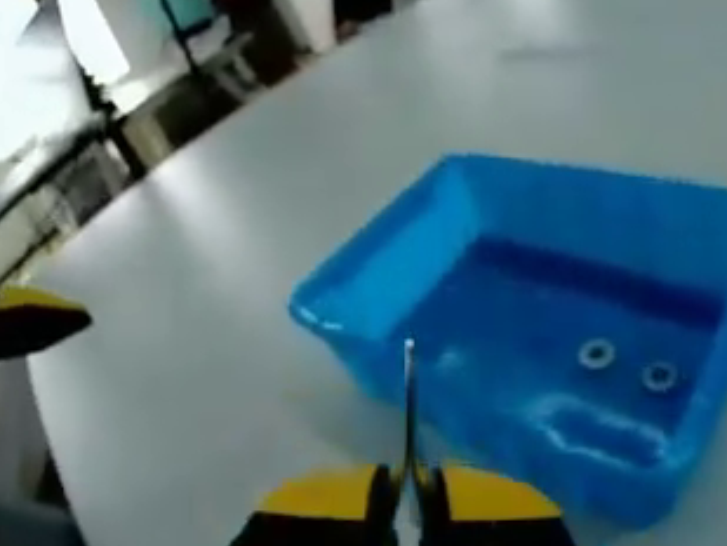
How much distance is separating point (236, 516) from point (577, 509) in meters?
0.143

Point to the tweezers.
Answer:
(410, 401)

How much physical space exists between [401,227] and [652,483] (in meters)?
0.170

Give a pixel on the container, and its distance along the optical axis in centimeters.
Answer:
(554, 325), 20.9 centimeters

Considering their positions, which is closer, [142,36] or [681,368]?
[681,368]

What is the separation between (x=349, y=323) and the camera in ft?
0.763

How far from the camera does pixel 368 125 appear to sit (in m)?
0.491

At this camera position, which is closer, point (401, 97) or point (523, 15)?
point (401, 97)

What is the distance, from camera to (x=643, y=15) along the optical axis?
1.514ft

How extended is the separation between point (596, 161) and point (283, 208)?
255 millimetres

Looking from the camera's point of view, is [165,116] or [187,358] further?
[165,116]

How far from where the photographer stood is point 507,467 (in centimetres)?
16.6

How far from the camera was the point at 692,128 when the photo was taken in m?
0.272

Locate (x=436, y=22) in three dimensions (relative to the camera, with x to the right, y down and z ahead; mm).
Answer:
(119, -423, 763)

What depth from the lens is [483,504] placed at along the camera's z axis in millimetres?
84

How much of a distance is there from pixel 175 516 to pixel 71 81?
0.776m

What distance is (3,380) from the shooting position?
0.771 meters

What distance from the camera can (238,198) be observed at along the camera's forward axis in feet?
1.583

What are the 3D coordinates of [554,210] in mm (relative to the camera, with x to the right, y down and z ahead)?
(89, -28, 221)
